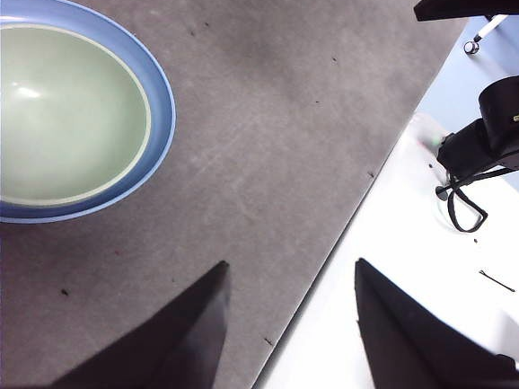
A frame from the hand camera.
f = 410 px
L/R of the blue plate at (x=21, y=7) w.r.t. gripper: left
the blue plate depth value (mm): 323
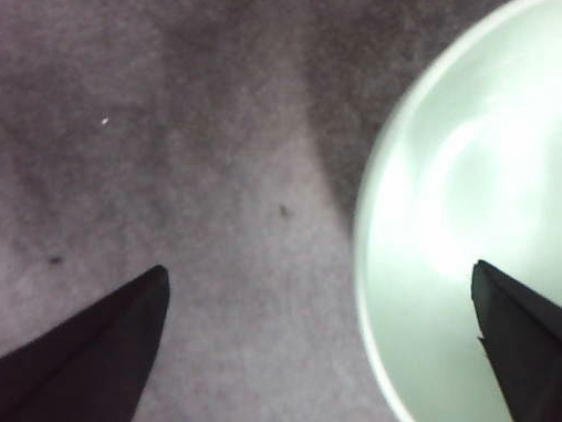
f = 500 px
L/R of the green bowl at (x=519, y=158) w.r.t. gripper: right
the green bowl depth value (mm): 170
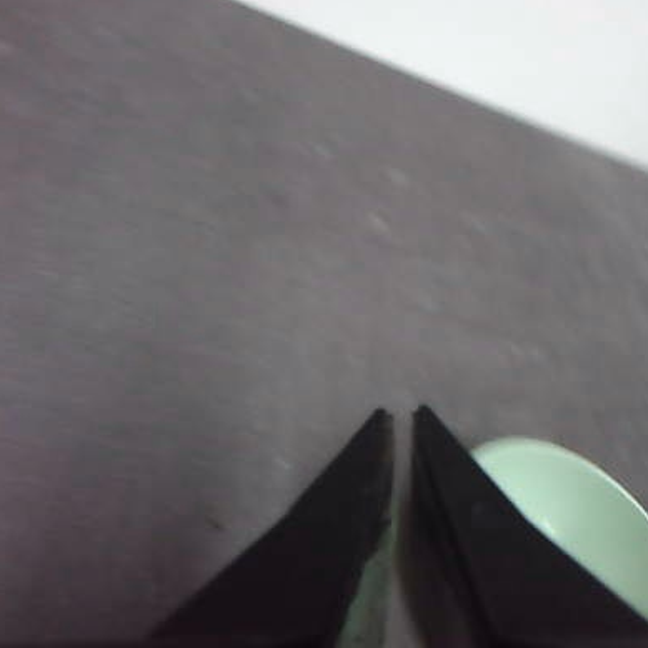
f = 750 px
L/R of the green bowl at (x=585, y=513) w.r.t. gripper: right
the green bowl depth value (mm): 400
